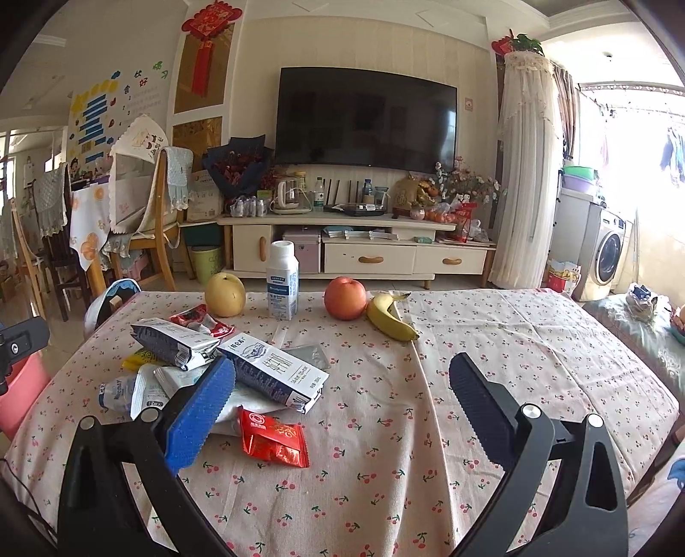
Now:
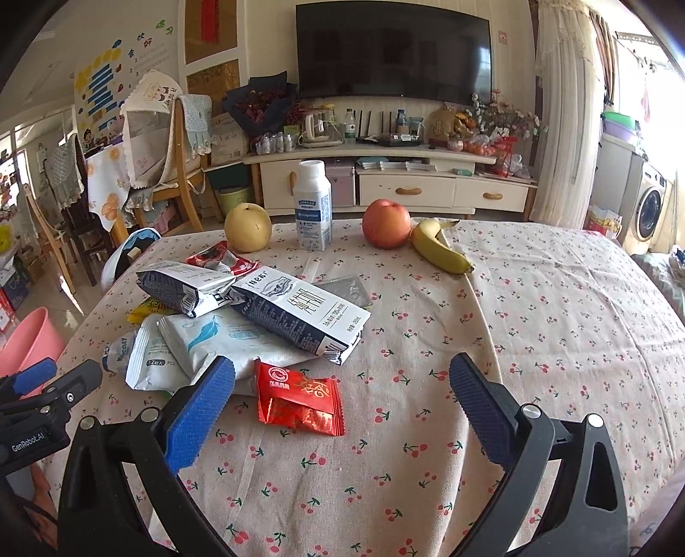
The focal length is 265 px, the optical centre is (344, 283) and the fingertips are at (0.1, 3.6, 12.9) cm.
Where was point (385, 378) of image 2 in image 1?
[341, 424]
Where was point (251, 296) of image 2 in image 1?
[233, 357]
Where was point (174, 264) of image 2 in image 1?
[165, 323]
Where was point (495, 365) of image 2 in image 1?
[432, 413]
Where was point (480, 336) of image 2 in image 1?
[422, 392]
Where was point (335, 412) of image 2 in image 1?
[301, 449]
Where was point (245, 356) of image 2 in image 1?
[230, 403]
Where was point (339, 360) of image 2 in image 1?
[303, 410]
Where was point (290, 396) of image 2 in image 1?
[266, 434]
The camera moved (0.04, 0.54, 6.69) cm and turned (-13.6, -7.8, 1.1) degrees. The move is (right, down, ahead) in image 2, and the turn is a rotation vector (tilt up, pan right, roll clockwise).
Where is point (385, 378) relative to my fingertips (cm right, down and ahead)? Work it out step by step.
Match in image 1: (341, 424)
Lens distortion: too large to triangulate
Depth ≈ 22.6 cm
Right of the camera ≈ 3.8 cm
Down from the camera ≈ 8.5 cm
From the fingertips = (right, down, depth) - fingertips = (3.8, 8.5, 22.6) - (0.1, 3.6, 12.9) = (3.7, 4.9, 9.7) cm
Between the fingers? no
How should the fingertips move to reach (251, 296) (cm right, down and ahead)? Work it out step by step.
Match in image 1: (233, 357)
Lens distortion: too large to triangulate
Depth ≈ 23.4 cm
Right of the camera ≈ -8.6 cm
Down from the camera ≈ 1.2 cm
From the fingertips = (right, down, depth) - fingertips = (-8.6, 1.2, 23.4) - (0.1, 3.6, 12.9) = (-8.7, -2.4, 10.5) cm
Between the fingers? no
